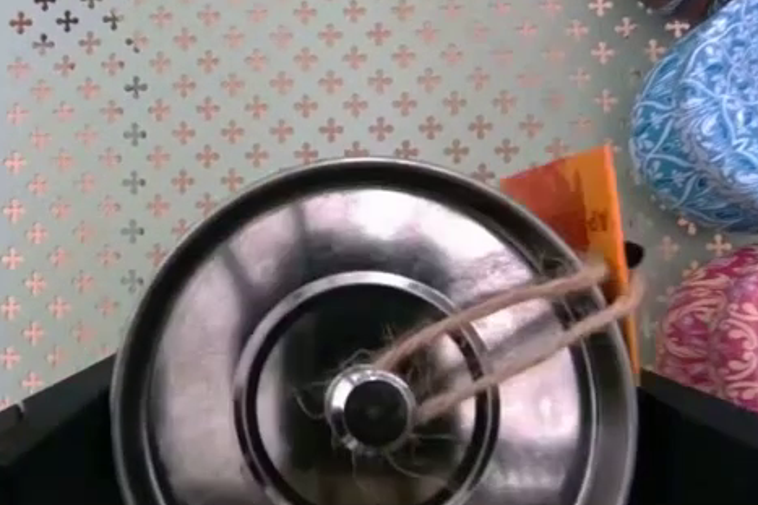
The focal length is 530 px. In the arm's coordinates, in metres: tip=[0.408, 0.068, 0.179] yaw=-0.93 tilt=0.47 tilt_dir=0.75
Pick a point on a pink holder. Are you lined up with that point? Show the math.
Pink holder: at (749, 323)
Spot straight below the gripper: (367, 366)
Offset right in the image ≈ 0.090 m
Offset up in the image ≈ 0.009 m
Image right, in the arm's axes = (cos(yaw), sin(yaw)) = (cos(-0.93), sin(-0.93)) = (0.598, -0.802)
Image up, in the arm's axes = (-sin(yaw), cos(yaw)) = (0.802, 0.598)
Move = offset right × image right + offset up × image up = 0.090 × (0.598, -0.802) + 0.009 × (0.802, 0.598) = (0.061, -0.067) m
Goal = tip + move = (0.408, 0.068) + (0.061, -0.067) = (0.469, 0.001) m
Length of the move = √(0.061² + (-0.067)²) = 0.091 m
Lined up (within 0.02 m)? 0.091 ≥ 0.02, so no
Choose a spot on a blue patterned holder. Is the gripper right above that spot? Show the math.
Blue patterned holder: at (734, 112)
Spot straight below the gripper: (367, 366)
Offset right in the image ≈ 0.090 m
Offset up in the image ≈ 0.060 m
Image right, in the arm's axes = (cos(yaw), sin(yaw)) = (cos(-0.93), sin(-0.93)) = (0.598, -0.802)
Image up, in the arm's axes = (-sin(yaw), cos(yaw)) = (0.802, 0.598)
Move = offset right × image right + offset up × image up = 0.090 × (0.598, -0.802) + 0.060 × (0.802, 0.598) = (0.102, -0.036) m
Goal = tip + move = (0.408, 0.068) + (0.102, -0.036) = (0.510, 0.032) m
Length of the move = √(0.102² + (-0.036)²) = 0.108 m
Lined up (within 0.02 m)? 0.108 ≥ 0.02, so no
